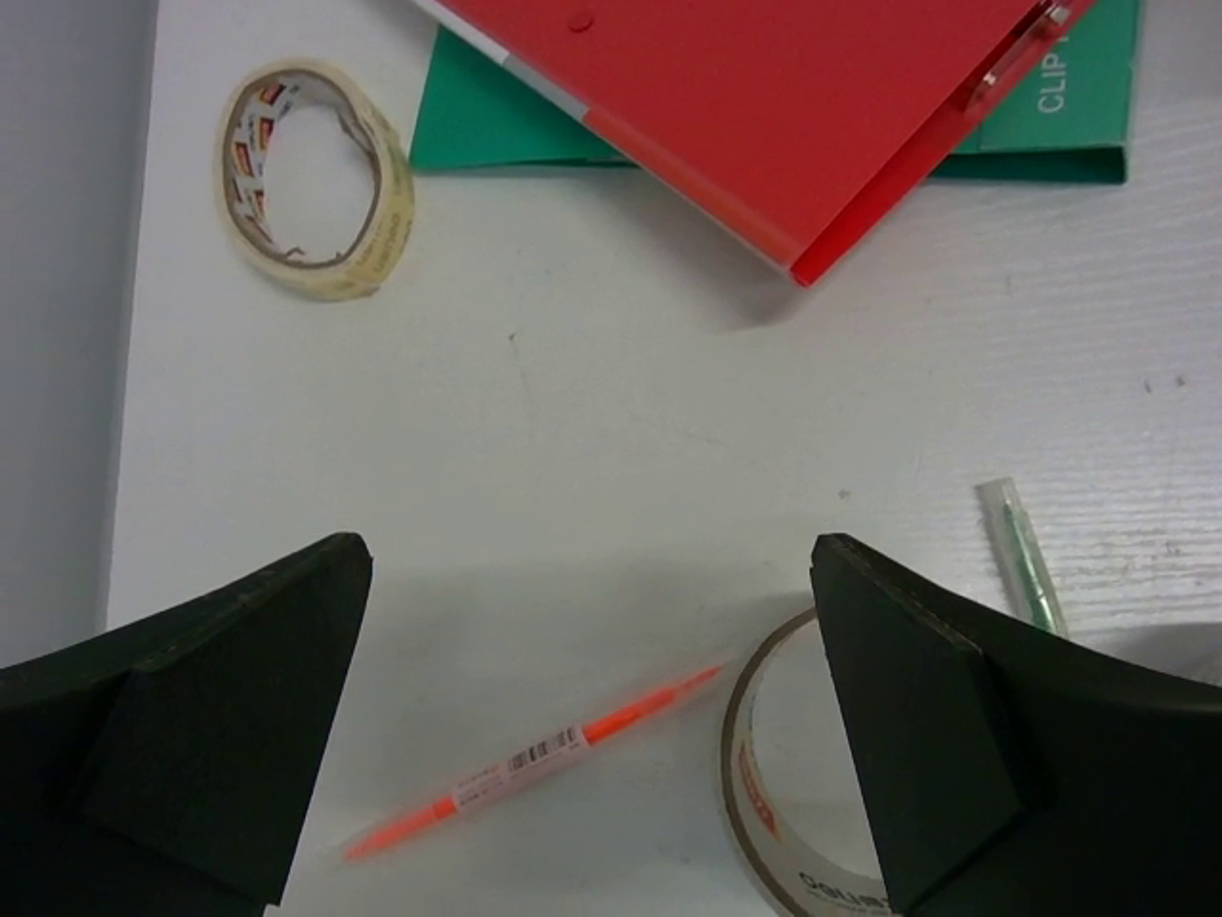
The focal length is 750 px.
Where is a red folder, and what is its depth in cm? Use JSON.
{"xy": [795, 115], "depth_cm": 20.4}
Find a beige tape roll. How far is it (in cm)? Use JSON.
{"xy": [273, 90], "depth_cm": 29.8}
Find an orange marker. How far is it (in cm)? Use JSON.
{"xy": [558, 753], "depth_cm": 22.6}
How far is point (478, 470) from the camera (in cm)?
25.6
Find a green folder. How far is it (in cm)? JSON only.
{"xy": [1062, 125], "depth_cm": 20.3}
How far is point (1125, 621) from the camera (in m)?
0.195
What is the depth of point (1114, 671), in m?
0.078
